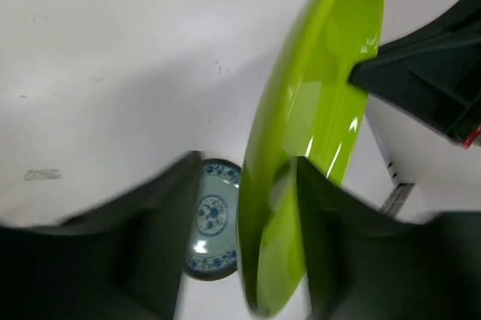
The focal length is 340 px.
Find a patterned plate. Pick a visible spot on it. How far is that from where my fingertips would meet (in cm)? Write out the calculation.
Where the fingertips would meet: pixel (246, 160), depth ~ 14.9 cm
Patterned plate: pixel (212, 248), depth ~ 43.5 cm
Forward = object depth - fingertip depth = 43.5 - 14.9 = 28.6 cm
Right of the fingertips ~ -5.4 cm
Down from the fingertips ~ 14.7 cm
Total distance = sqrt(forward**2 + right**2 + down**2) = sqrt(28.6**2 + (-5.4)**2 + 14.7**2) = 32.6 cm
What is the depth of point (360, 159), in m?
0.683
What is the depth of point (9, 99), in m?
0.324
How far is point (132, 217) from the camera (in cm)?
7.7
